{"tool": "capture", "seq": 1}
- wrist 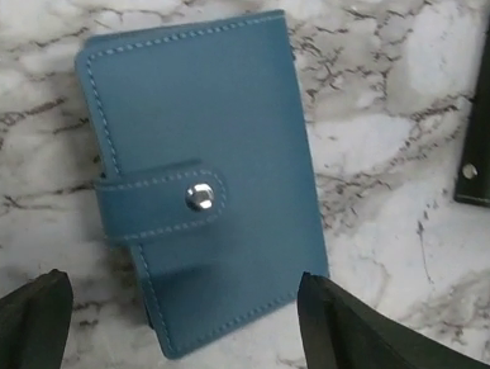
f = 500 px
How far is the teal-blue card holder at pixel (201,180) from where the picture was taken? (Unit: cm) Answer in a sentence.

I'd say 16.1 cm.

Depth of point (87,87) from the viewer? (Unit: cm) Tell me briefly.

Estimated at 14.3 cm.

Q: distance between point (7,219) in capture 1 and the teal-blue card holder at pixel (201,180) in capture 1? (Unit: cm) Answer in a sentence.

It comes to 6.3 cm.

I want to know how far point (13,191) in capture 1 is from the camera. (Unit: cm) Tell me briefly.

Somewhere near 15.1 cm.

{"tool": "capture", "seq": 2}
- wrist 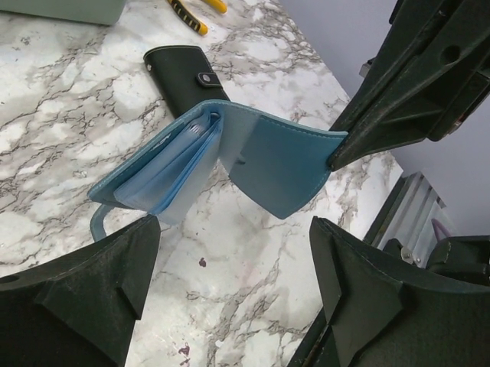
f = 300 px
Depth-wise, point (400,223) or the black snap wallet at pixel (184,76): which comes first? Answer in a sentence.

It's the black snap wallet at pixel (184,76).

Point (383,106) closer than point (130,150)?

yes

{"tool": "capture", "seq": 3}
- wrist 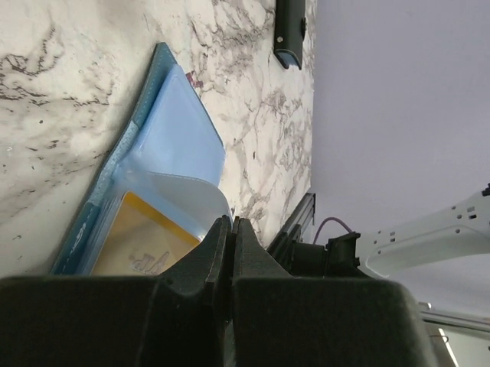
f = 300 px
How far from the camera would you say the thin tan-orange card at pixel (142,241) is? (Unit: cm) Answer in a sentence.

It's about 16.3 cm away.

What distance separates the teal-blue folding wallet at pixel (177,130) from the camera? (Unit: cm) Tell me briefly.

Approximately 18.8 cm.

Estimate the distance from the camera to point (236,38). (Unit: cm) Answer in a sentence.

It's about 27.2 cm away.

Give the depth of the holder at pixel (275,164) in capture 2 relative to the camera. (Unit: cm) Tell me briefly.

18.7 cm.

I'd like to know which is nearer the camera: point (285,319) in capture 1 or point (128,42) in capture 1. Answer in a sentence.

Pretty sure it's point (128,42) in capture 1.

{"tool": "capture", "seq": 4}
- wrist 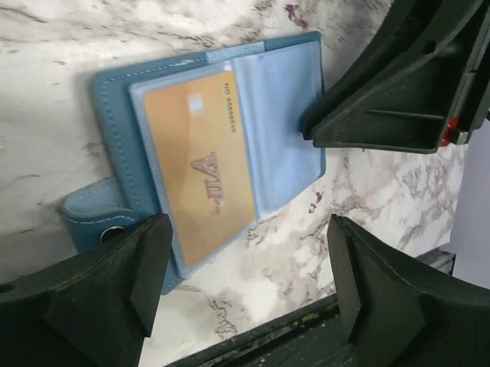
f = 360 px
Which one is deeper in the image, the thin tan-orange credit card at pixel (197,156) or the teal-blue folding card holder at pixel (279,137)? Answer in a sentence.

The teal-blue folding card holder sits farther back.

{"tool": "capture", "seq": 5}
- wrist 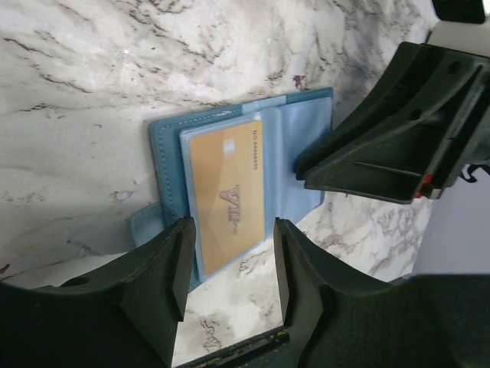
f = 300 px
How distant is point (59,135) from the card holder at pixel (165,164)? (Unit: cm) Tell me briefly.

Best guess: 4.6 cm.

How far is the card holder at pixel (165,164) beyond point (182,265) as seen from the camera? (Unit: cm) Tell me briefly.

2.5 cm.

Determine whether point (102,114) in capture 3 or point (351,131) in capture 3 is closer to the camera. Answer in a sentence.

It's point (102,114) in capture 3.

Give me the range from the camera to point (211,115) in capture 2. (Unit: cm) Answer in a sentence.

I'd estimate 16.7 cm.

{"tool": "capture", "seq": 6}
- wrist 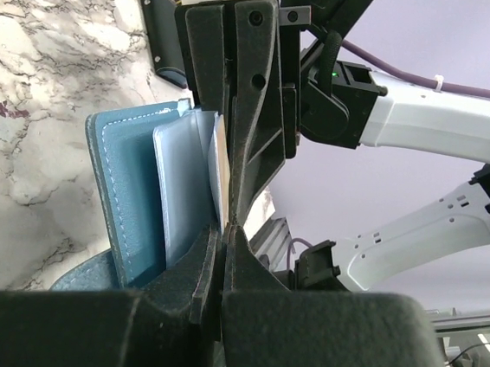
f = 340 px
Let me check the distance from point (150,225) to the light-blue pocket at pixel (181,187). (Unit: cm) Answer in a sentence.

I get 1.8 cm.

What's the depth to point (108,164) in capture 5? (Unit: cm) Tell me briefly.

13.4 cm from the camera.

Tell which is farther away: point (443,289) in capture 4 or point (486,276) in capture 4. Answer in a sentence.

Point (486,276) in capture 4 sits farther back.

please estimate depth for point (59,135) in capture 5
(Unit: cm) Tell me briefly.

Looks like 11.7 cm.

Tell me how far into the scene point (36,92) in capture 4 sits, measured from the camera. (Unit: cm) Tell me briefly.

12.6 cm.

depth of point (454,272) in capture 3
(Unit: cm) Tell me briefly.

74.4 cm from the camera.

